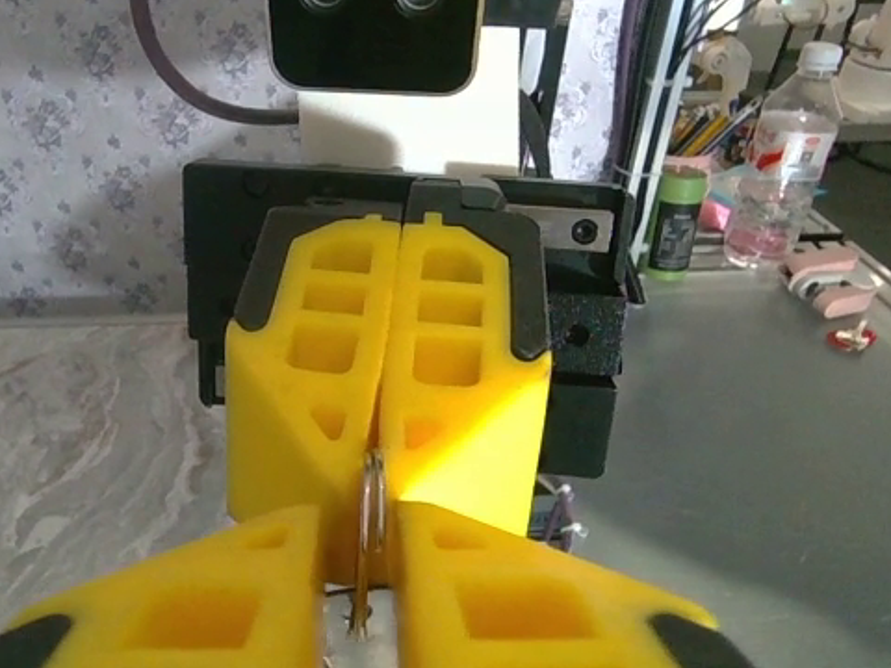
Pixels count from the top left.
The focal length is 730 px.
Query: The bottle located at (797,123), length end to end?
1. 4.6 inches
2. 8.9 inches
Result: 2
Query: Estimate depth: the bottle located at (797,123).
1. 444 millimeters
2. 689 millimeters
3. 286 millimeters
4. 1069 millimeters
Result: 2
